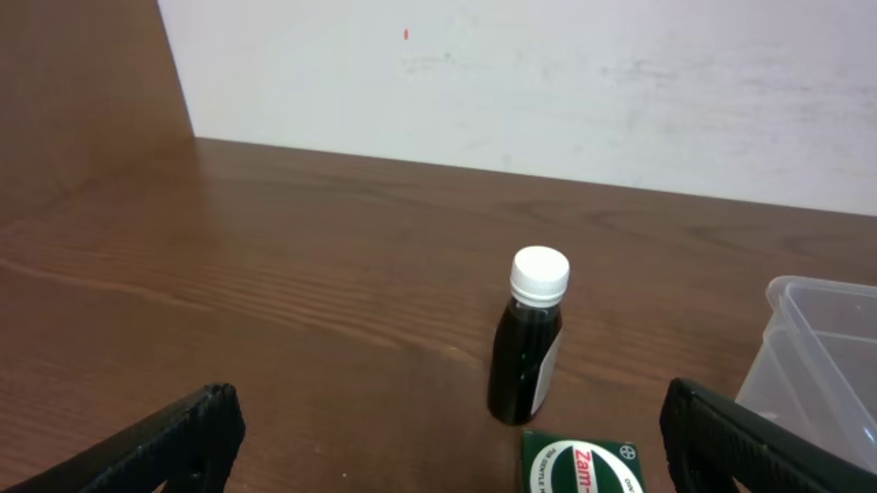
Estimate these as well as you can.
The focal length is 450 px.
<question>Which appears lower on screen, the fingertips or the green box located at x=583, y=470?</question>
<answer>In the camera image, the green box located at x=583, y=470 appears lower than the fingertips.</answer>
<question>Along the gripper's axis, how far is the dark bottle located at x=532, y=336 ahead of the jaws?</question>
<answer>The dark bottle located at x=532, y=336 lies ahead of the gripper tips, along the gripper axis, by 13 cm.</answer>
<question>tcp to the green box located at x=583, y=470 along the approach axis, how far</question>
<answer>The fingertips would draw even with the green box located at x=583, y=470 after a forward move of 8 cm.</answer>
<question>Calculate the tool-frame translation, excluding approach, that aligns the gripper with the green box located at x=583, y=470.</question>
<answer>The alignment correction needed for the green box located at x=583, y=470 in the gripper frame is 7 cm right and 13 cm down.</answer>
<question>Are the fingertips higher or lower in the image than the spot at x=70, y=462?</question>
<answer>In the image, the fingertips appear higher than the spot at x=70, y=462.</answer>
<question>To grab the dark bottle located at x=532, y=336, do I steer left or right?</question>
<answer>Relative to my fingers, the dark bottle located at x=532, y=336 is on my right.</answer>
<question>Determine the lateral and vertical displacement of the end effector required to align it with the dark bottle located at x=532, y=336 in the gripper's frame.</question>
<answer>The alignment correction needed for the dark bottle located at x=532, y=336 in the gripper frame is 5 cm right and 8 cm down.</answer>
